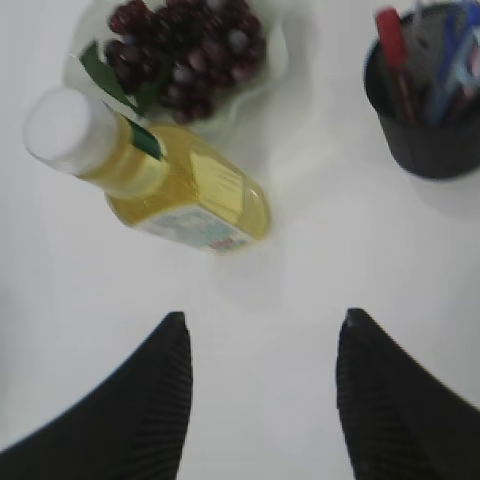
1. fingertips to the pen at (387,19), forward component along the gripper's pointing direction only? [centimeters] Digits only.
18.9
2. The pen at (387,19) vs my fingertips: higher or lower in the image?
higher
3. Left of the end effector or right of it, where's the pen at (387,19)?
right
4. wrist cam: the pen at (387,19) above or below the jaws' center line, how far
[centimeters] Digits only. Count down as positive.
-6.2
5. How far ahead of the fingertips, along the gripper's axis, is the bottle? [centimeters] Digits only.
16.3
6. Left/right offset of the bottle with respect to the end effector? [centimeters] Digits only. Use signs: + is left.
4.9
